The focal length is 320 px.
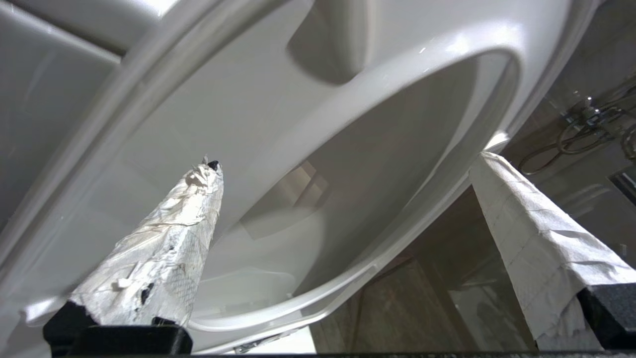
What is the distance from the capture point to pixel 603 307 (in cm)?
6.5

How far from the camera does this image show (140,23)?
14.4cm

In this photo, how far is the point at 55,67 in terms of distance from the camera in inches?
5.57

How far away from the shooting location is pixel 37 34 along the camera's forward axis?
0.132 meters

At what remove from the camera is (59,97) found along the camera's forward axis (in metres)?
0.150
